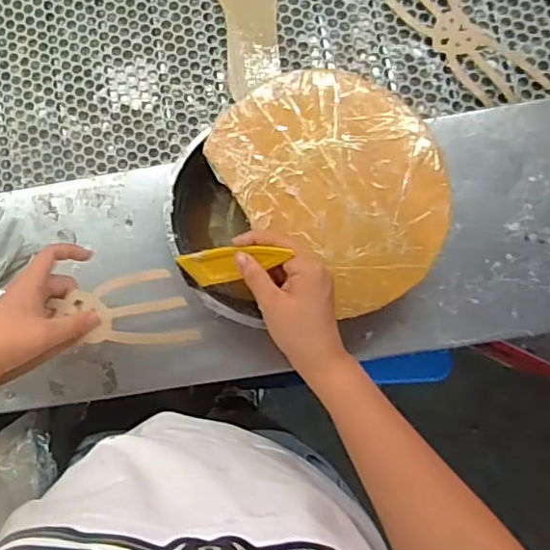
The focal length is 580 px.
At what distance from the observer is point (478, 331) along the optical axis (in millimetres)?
651

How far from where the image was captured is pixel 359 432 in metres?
0.474

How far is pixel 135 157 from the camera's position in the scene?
0.658 meters

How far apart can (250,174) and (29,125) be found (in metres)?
0.291

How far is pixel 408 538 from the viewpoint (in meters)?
0.449

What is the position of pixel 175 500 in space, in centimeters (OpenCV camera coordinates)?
(-6.3, 13.4, 35.8)

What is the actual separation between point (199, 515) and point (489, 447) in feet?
3.941

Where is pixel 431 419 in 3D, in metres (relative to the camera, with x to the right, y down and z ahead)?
(0.320, 0.306, 1.412)

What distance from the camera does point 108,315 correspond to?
51.7 cm

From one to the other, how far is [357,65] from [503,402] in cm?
95.3

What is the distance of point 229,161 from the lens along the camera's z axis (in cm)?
57.2

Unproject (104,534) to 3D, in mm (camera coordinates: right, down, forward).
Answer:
(-90, 131, 299)

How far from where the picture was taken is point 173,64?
0.666 meters

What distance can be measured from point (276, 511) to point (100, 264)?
0.359m

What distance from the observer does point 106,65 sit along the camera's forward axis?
0.657 metres

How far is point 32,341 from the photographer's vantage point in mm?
461
